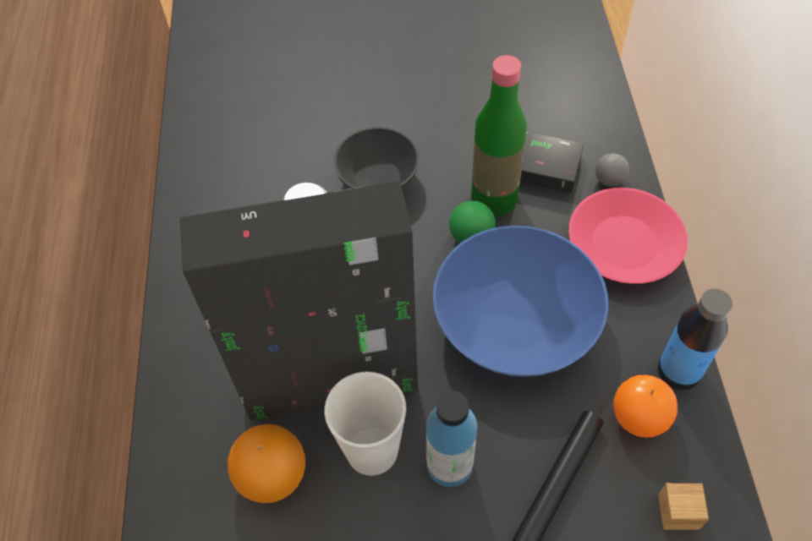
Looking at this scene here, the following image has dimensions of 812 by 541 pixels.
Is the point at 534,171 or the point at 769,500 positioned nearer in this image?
the point at 534,171

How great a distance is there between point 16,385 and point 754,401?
113.6cm

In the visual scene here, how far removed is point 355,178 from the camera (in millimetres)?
1126

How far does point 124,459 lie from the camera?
1300 millimetres

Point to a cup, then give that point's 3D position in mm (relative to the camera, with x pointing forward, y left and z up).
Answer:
[367,420], at (922, 42, -162)

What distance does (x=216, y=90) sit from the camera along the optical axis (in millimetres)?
1227

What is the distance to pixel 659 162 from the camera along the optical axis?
1.818m

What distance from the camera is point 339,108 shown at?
1.202m

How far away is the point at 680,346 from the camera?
891 millimetres

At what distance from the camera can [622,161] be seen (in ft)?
3.554

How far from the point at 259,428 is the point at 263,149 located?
440 millimetres

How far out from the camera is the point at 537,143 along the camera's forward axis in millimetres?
1124

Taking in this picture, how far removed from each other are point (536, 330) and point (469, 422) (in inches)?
8.76

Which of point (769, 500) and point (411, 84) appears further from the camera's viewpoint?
point (769, 500)

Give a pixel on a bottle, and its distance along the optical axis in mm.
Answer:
[451,439], 804 mm

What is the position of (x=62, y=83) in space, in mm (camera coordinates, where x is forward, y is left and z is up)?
(1173, 472, 257)

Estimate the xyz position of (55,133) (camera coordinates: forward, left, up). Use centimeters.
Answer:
(113.2, 46.4, 18.1)

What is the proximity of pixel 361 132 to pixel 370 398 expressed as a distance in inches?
15.48
